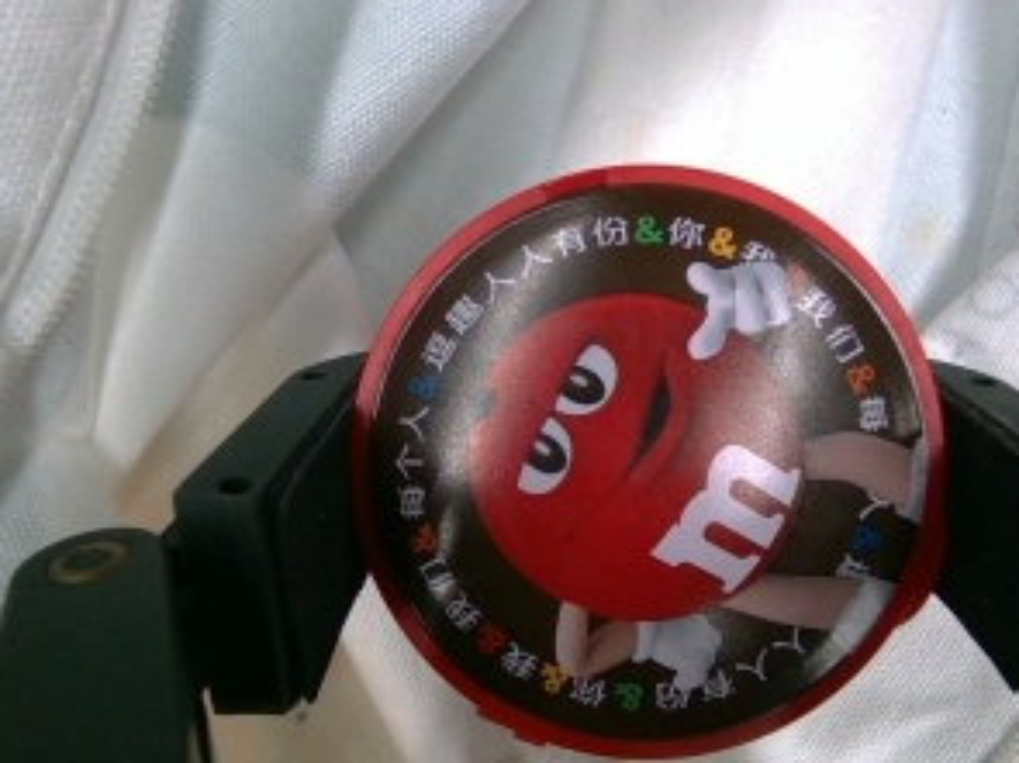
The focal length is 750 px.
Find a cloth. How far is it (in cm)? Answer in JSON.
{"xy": [177, 170], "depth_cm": 11.2}
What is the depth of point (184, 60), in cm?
10.8
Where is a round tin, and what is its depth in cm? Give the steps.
Location: (651, 429)
Opposite edges: (354, 460), (941, 460)
Apparent size = 941 - 354 = 587 px
True size ~ 5.8 cm
Distance from the camera = focal length * true size / apparent size = 750 * 5.8 / 587 = 7.4 cm
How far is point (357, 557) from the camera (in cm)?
7.8
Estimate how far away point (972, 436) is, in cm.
7.6
